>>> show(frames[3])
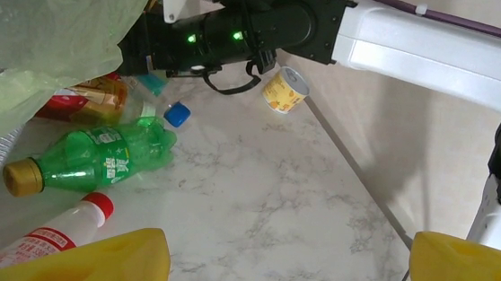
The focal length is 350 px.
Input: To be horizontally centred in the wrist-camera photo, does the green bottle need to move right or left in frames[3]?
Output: Right.
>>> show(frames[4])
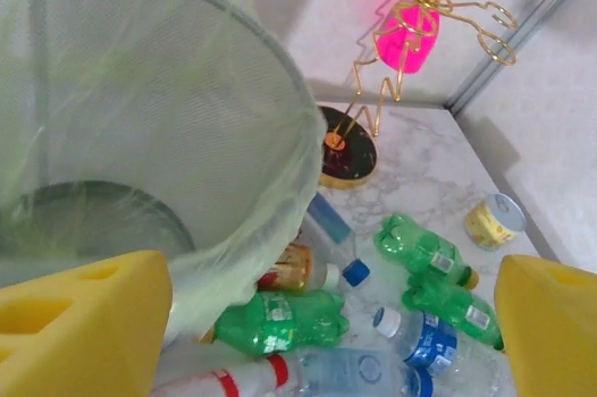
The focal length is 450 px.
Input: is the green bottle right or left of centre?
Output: Right.
